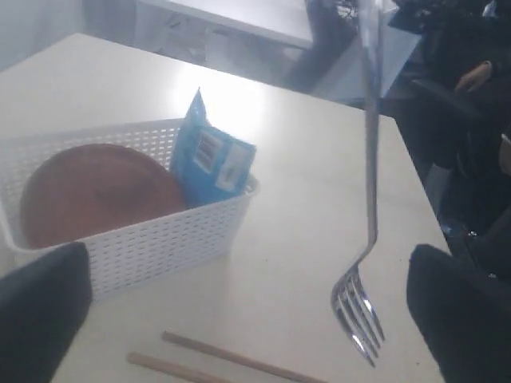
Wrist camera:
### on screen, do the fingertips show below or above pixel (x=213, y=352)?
Above

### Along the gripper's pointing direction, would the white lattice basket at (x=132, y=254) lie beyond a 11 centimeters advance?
Yep

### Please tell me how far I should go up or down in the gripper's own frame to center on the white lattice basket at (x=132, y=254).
Down 11 centimeters

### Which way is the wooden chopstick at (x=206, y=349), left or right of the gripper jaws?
Left

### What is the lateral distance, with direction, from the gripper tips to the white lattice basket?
Left 11 centimeters

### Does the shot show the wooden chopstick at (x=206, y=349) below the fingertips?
Yep

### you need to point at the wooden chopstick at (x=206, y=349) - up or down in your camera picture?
Down

